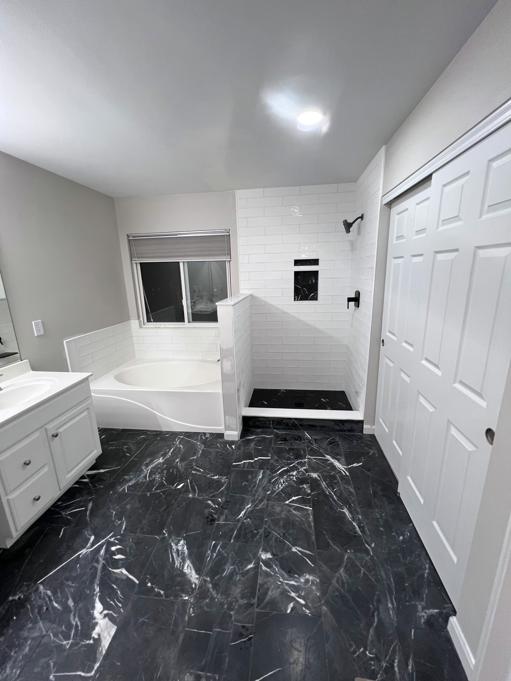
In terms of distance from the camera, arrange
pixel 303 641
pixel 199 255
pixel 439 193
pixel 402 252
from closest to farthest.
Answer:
pixel 303 641 → pixel 439 193 → pixel 402 252 → pixel 199 255

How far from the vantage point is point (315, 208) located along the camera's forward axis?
3.04 meters

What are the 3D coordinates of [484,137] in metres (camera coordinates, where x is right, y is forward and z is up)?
(0.89, 1.07, 0.79)

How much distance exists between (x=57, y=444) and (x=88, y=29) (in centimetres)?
216

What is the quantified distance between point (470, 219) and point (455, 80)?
645 mm

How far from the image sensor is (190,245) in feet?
11.0

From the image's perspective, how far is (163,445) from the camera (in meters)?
2.48

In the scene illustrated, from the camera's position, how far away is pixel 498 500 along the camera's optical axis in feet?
2.93

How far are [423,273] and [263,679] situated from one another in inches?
78.2

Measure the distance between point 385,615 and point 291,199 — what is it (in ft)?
11.0

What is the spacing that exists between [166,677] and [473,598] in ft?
3.93

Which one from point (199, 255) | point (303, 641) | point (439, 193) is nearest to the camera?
point (303, 641)

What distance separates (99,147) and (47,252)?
102cm

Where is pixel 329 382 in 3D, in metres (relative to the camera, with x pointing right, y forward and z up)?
(0.95, 3.51, -0.54)

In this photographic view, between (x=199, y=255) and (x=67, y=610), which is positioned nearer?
(x=67, y=610)

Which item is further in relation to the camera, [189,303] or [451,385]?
[189,303]

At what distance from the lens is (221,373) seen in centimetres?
241

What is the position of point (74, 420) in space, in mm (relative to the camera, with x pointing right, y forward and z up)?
(-1316, 1985, -585)

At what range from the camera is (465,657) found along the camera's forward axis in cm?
103

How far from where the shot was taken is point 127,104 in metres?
1.49

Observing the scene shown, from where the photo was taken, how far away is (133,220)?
11.0ft

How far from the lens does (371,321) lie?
2.31 m

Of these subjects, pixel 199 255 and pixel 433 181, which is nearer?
pixel 433 181
